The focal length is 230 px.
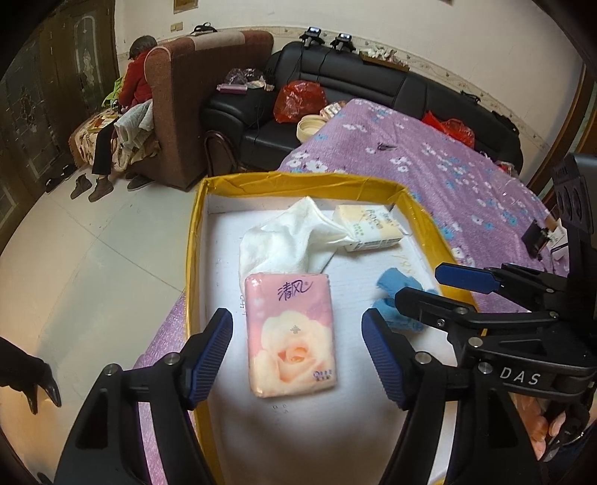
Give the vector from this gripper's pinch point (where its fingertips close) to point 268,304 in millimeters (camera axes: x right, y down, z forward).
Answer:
(-17, -3, 3)

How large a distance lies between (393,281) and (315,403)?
11.4cm

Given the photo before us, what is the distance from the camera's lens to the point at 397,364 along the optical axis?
0.072 m

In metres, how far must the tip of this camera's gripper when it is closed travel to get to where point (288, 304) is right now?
0.009

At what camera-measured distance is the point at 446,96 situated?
970 millimetres

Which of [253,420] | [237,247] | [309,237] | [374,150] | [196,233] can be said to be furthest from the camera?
[374,150]

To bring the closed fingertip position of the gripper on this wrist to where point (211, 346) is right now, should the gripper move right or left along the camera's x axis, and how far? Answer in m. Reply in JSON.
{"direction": "left", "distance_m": 0.036}

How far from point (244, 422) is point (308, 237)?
0.484 feet

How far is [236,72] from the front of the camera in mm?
1022

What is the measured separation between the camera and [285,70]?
115.3cm

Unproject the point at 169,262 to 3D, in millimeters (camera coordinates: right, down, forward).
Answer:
(-654, 59, 1041)

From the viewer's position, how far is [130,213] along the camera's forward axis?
3.879 ft

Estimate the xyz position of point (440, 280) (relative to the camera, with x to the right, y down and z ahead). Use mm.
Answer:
(124, 26, 171)

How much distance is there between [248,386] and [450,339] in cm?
13.1

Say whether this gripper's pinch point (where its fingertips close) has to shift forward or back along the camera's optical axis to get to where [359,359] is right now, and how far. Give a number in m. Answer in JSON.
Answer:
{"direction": "forward", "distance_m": 0.032}

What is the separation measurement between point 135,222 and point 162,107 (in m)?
0.708

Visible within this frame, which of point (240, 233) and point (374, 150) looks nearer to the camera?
point (240, 233)

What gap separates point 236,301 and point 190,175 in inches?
53.49

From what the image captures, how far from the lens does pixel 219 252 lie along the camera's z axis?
194 mm

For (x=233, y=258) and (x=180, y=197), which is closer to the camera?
(x=233, y=258)

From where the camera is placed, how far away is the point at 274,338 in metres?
0.128

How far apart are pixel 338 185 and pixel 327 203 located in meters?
0.023

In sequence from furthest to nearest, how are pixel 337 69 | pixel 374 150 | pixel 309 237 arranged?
pixel 337 69 > pixel 374 150 > pixel 309 237

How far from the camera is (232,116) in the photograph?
994 mm

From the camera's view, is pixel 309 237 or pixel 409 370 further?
pixel 309 237

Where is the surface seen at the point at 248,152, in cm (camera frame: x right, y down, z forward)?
(-25.9, -51.5, 110.8)

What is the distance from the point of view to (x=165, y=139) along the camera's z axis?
1.002 m
